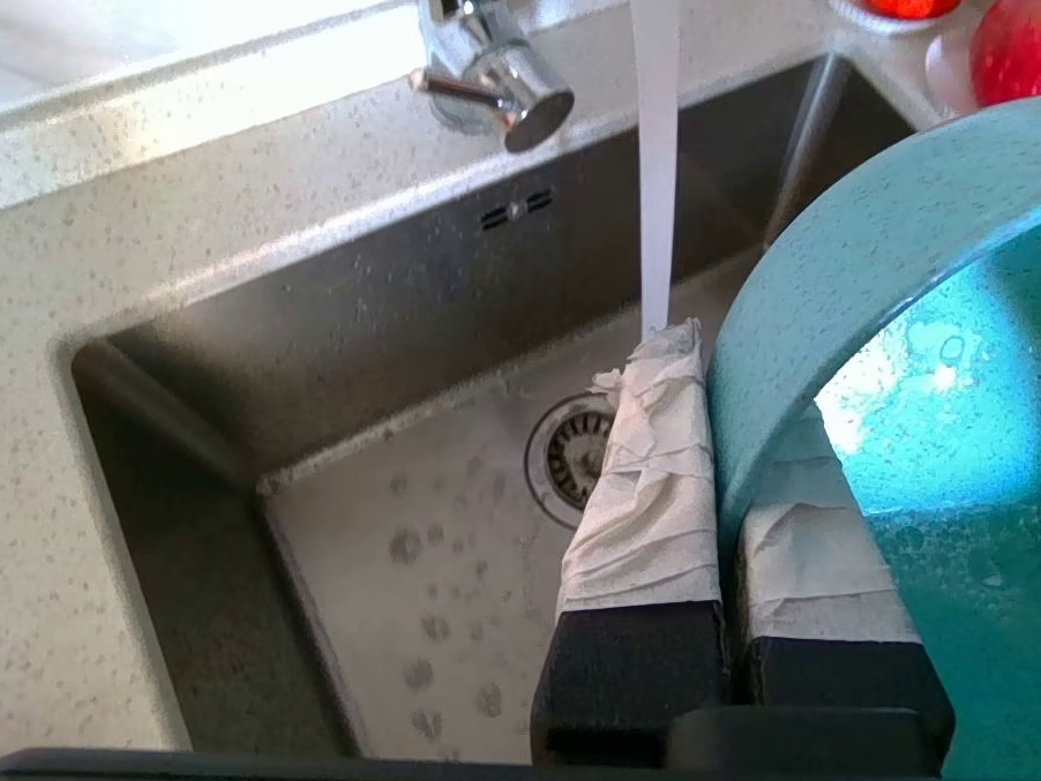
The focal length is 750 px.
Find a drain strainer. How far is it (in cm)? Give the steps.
Pixel: (570, 433)
Opposite edges: (549, 516), (579, 395)
Apparent span = sqrt((579 - 549)^2 + (516 - 395)^2) = 125 px
Actual span ≈ 10.3 cm
Distance from the camera = focal length * actual span / apparent span = 750 * 10.3 / 125 = 61.8 cm
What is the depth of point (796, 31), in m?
0.507
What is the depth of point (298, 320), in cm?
44.7
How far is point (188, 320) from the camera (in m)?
0.401
